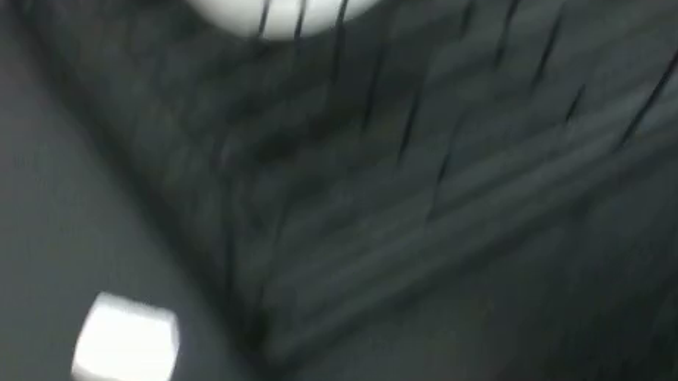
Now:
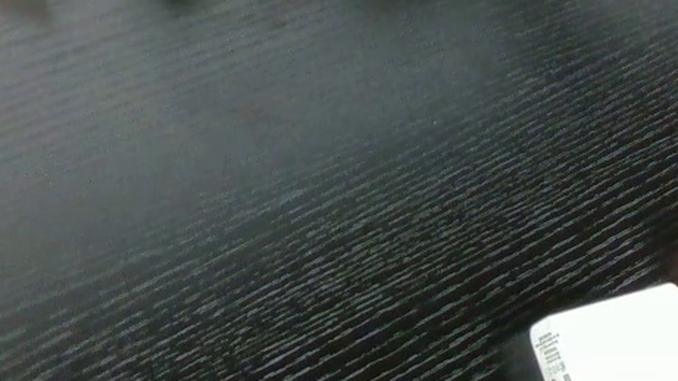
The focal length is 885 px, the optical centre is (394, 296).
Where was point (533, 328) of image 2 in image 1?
out of view
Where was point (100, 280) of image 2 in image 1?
out of view
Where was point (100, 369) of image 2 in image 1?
out of view
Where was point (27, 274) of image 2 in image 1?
out of view
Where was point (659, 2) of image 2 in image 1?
out of view
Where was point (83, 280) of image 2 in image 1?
out of view
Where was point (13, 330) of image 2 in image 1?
out of view
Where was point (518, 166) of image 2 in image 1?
out of view
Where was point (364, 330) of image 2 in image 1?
out of view
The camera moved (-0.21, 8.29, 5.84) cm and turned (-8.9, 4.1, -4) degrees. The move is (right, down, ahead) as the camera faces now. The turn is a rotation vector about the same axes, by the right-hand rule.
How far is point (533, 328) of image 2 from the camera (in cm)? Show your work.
Same point in image 1: out of view, so can't triangulate
Depth by eye ≈ 33.9 cm
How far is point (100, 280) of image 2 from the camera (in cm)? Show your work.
Same point in image 1: out of view, so can't triangulate
Depth by eye ≈ 32.0 cm
